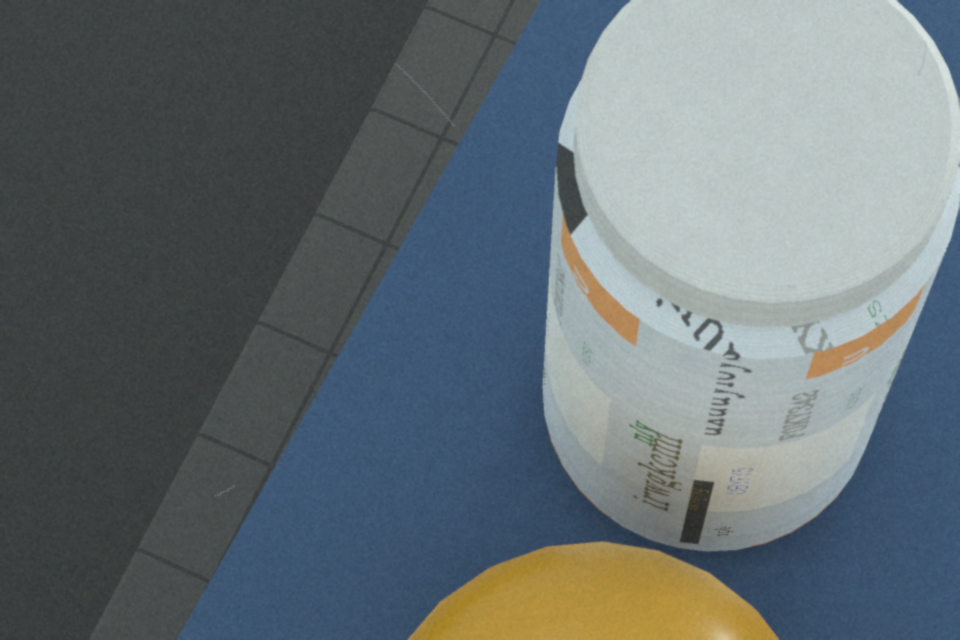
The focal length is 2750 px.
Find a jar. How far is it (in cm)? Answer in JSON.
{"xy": [741, 256], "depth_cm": 43.3}
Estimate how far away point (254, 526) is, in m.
0.560
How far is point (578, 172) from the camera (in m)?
0.448
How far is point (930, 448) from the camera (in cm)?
56.6
